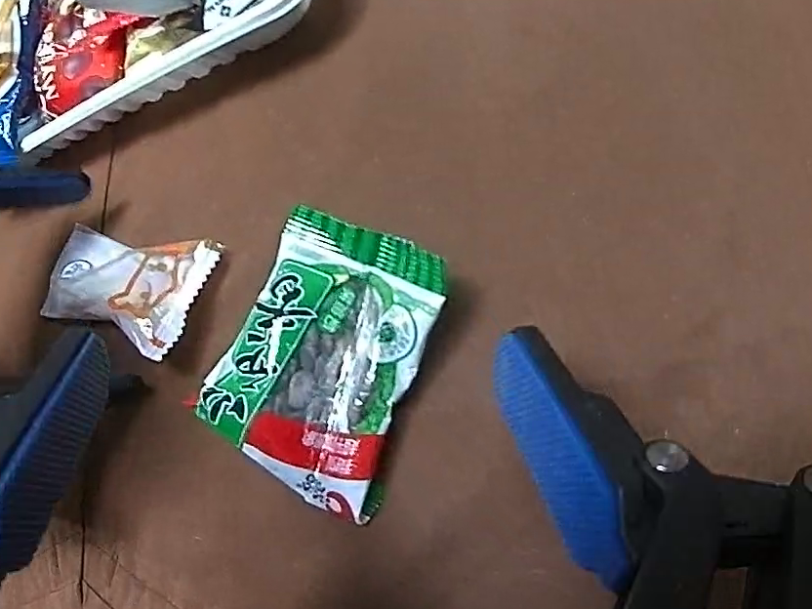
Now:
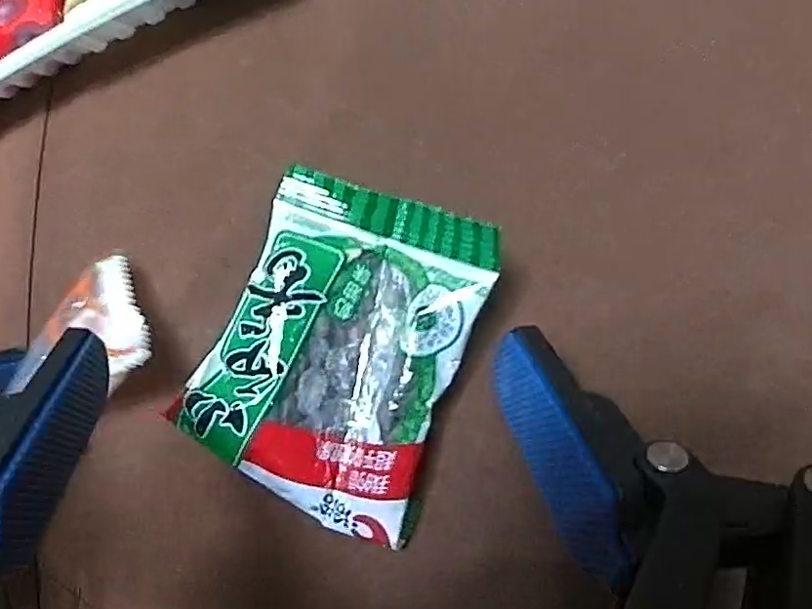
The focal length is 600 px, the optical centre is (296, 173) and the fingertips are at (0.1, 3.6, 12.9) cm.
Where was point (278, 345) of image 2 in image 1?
[275, 350]
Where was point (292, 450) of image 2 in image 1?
[283, 436]
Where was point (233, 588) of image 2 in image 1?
[236, 553]
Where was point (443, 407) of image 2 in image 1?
[404, 405]
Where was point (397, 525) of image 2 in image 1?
[360, 502]
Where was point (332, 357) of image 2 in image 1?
[320, 362]
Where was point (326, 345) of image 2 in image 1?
[314, 353]
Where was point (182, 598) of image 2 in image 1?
[196, 561]
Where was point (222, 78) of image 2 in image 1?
[253, 126]
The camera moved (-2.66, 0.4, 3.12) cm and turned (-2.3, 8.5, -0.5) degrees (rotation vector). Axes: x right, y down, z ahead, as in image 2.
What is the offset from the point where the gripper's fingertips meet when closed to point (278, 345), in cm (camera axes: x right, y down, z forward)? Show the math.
Same point in image 1: (275, 350)
Lens distortion: small
Corrected for the turn = (275, 350) rotated by (2.3, -8.5, 0.5) degrees = (184, 326)
Shift in x = 184 - 278 = -94 px
Pixels from centre = 184 - 296 = -112 px
Depth = (focal length × move right - pixels from centre × move ahead) / shift = (600 × (-2.66) - (-112) × 3.12) / (-94) = (-1596 - (-349.44)) / (-94) = -1246.56 / (-94) = 13.3 cm
Right of the camera = (x - centre x) × depth / focal length = (278 - 296) × 13.3 / 600 = -0.4 cm
Down from the camera = (y - centre y) × depth / focal length = (345 - 173) × 13.3 / 600 = 3.8 cm
Offset = (right, down, depth) - fingertips = (-0.4, 3.8, 13.3) - (0.1, 3.6, 12.9) = (-0.5, 0.2, 0.4) cm
Between the fingers? yes
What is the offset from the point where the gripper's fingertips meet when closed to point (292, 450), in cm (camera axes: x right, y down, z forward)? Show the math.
Same point in image 1: (283, 436)
Lens distortion: noticeable, but triangulation still works here
Corrected for the turn = (283, 436) rotated by (2.3, -8.5, 0.5) degrees = (192, 411)
Shift in x = 192 - 292 = -100 px
Pixels from centre = 192 - 296 = -104 px
Depth = (focal length × move right - pixels from centre × move ahead) / shift = (600 × (-2.66) - (-104) × 3.12) / (-100) = (-1596 - (-324.48)) / (-100) = -1271.52 / (-100) = 12.7 cm
Right of the camera ≈ -0.1 cm
Down from the camera ≈ 6.3 cm
Offset = (right, down, depth) - fingertips = (-0.1, 6.3, 12.7) - (0.1, 3.6, 12.9) = (-0.2, 2.7, -0.2) cm
Between the fingers? no
